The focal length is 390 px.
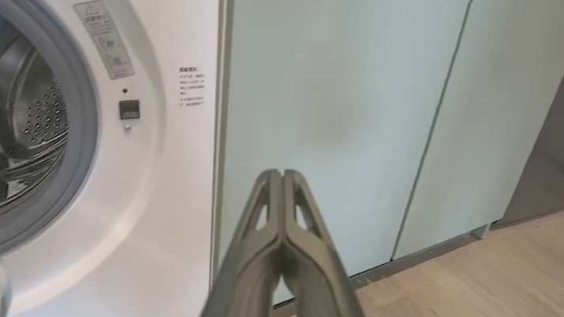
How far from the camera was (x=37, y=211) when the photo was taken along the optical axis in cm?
43.1

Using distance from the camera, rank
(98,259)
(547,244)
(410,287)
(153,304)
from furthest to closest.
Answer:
(547,244) → (410,287) → (153,304) → (98,259)

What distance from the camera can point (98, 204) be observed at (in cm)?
46.3

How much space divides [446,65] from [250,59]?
1.224 feet

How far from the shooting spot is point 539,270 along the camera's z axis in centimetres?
101.1

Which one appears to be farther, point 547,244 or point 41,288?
point 547,244

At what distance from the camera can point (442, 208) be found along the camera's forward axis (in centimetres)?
87.5

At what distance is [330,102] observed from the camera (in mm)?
549

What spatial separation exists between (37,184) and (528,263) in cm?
113.0

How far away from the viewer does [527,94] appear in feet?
2.76

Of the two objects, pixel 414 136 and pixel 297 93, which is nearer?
pixel 297 93

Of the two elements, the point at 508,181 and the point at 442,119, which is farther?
the point at 508,181

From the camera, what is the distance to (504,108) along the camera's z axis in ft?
2.68

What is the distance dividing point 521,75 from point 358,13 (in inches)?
19.38

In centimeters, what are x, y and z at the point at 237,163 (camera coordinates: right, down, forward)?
(-5.8, 0.7, 51.6)

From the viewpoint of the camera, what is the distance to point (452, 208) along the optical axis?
89.8cm

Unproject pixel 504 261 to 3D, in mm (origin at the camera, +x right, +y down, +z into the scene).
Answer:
(588, 272, 1040)

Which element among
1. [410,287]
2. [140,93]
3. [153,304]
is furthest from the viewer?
[410,287]

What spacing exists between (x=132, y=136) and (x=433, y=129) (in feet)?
1.72

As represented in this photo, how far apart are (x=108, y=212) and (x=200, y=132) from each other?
147 mm

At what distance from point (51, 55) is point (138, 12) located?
0.297ft

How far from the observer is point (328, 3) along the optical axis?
46.9 centimetres

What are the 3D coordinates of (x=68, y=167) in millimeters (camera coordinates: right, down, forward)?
(-229, 10, 420)
